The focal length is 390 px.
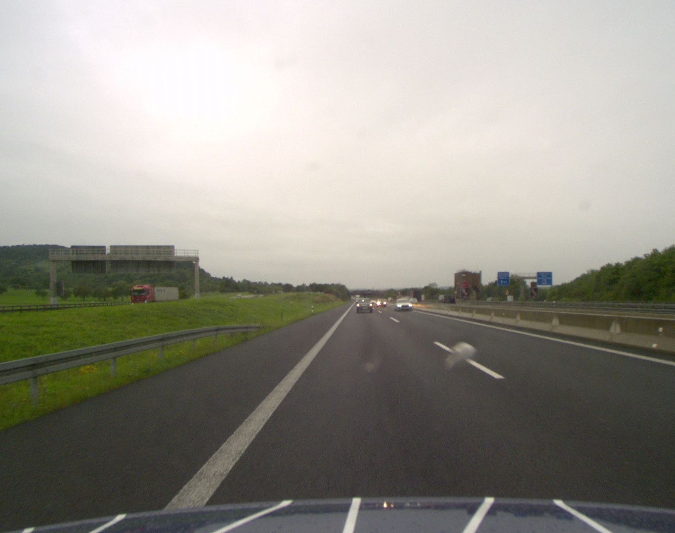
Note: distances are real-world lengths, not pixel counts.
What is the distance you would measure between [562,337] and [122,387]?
13.6 m

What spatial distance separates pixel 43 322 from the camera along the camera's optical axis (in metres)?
15.0

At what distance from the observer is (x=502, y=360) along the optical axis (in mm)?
9347

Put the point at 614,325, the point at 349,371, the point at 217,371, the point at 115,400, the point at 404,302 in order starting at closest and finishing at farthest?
the point at 115,400 < the point at 349,371 < the point at 217,371 < the point at 614,325 < the point at 404,302

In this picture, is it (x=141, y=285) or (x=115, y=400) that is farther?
(x=141, y=285)

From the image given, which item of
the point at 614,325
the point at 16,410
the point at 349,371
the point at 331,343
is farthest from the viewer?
the point at 331,343

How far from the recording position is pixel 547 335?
1438 centimetres

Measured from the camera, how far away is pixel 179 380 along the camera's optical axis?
858 centimetres

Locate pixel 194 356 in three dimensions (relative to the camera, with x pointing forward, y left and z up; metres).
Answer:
(11.55, 4.17, -2.69)

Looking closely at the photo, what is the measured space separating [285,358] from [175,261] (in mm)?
52333

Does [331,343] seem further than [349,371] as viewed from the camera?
Yes

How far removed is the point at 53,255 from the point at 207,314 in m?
42.6

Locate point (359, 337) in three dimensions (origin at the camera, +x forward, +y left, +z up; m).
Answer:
(16.23, -0.96, -3.04)

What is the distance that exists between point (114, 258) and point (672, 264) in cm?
8982

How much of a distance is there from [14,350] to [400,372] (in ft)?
34.2

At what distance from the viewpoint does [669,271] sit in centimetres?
6417

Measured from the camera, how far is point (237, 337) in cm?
1707

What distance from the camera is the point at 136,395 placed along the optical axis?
24.0ft

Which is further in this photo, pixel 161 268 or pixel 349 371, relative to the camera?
pixel 161 268

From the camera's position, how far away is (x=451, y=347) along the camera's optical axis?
12.2 meters

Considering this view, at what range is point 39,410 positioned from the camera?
19.6 feet

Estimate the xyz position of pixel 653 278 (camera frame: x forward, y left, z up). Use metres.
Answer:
(70.73, -59.43, -2.35)

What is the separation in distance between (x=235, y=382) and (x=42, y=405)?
314cm
